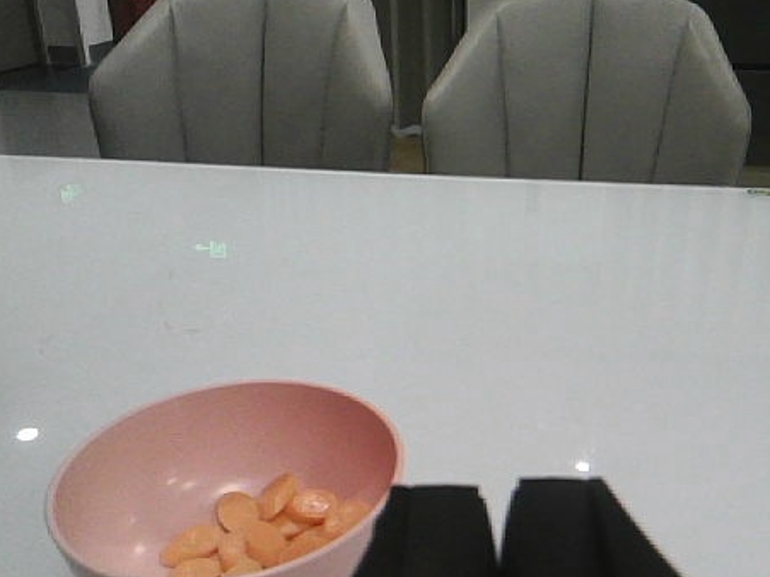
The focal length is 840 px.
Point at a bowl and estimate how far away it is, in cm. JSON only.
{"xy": [147, 478], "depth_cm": 36.9}
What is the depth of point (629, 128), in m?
1.245
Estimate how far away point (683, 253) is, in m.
0.708
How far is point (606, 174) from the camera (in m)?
1.273
